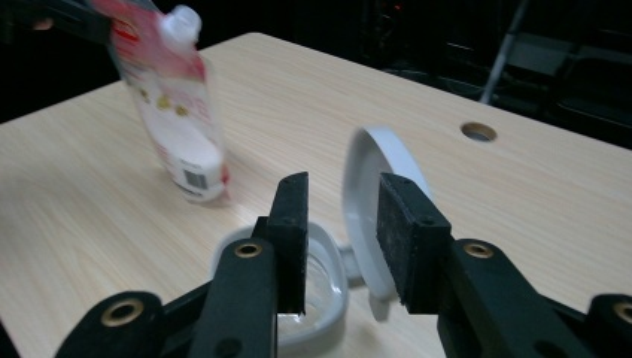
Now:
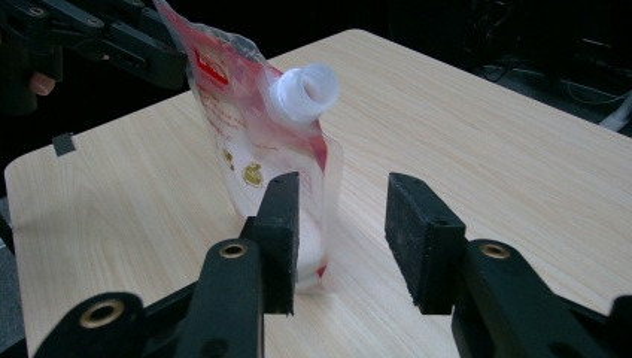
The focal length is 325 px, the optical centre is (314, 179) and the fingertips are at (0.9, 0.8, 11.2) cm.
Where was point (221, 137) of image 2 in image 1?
[137, 80]
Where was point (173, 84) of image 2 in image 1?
[101, 40]
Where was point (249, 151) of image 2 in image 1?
[159, 87]
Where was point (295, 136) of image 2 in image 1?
[183, 60]
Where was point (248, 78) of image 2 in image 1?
[149, 25]
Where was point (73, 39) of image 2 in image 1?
[22, 5]
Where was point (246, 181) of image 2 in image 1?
[159, 108]
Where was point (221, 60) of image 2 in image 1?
[131, 21]
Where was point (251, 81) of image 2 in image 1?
[150, 26]
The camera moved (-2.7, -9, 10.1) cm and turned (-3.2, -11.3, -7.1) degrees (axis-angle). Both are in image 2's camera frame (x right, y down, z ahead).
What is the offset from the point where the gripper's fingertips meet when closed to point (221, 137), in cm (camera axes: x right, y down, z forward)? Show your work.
Same point in image 1: (137, 80)
Lens distortion: small
Without the rotation = (137, 80) rotated by (3.2, 11.3, 7.1) degrees = (224, 52)
Disparity in y = 52 - 137 = -85 px
Pixels from centre = 52 - 179 = -127 px
Depth = (focal length * move down - pixels from centre * move ahead) / disparity = (325 * (-9) - (-127) * 10.1) / (-85) = (-2925 - (-1282.7)) / (-85) = -1642.3 / (-85) = 19.3 cm
Right of the camera = (x - centre x) * depth / focal length = (221 - 314) * 19.3 / 325 = -5.5 cm
Down from the camera = (y - centre y) * depth / focal length = (137 - 179) * 19.3 / 325 = -2.5 cm
From the fingertips = (right, down, depth) - fingertips = (-5.5, -2.5, 19.3) - (0.9, 0.8, 11.2) = (-6.4, -3.3, 8.1) cm
If I closed now, would that point be between the fingertips? no
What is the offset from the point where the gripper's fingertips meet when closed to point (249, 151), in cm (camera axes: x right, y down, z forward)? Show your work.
Same point in image 1: (159, 87)
Lens distortion: small
Without the rotation = (159, 87) rotated by (3.2, 11.3, 7.1) degrees = (242, 60)
Disparity in y = 60 - 151 = -91 px
Pixels from centre = 60 - 179 = -119 px
Depth = (focal length * move down - pixels from centre * move ahead) / disparity = (325 * (-9) - (-119) * 10.1) / (-91) = (-2925 - (-1201.9)) / (-91) = -1723.1 / (-91) = 18.9 cm
Right of the camera = (x - centre x) * depth / focal length = (249 - 314) * 18.9 / 325 = -3.8 cm
Down from the camera = (y - centre y) * depth / focal length = (151 - 179) * 18.9 / 325 = -1.6 cm
From the fingertips = (right, down, depth) - fingertips = (-3.8, -1.6, 18.9) - (0.9, 0.8, 11.2) = (-4.7, -2.4, 7.7) cm
If I closed now, would that point be between the fingertips? no
